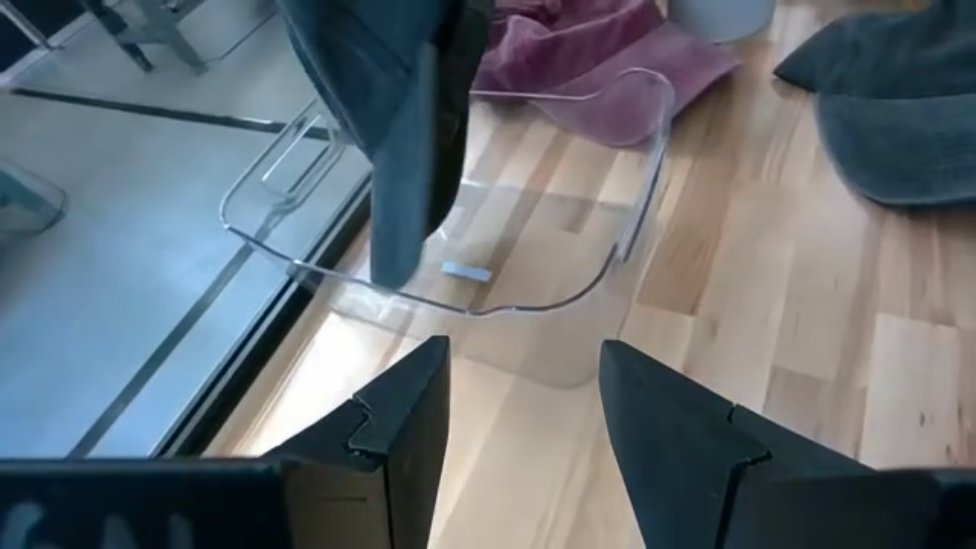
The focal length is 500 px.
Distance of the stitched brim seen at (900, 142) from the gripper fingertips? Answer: roughly 32.8 centimeters
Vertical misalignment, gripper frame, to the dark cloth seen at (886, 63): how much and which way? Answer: up: 7.9 centimeters
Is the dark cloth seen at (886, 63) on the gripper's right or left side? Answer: right
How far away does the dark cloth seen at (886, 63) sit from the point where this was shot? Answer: roughly 32.4 centimeters
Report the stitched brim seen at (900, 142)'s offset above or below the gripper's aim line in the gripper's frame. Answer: up: 3.1 centimeters
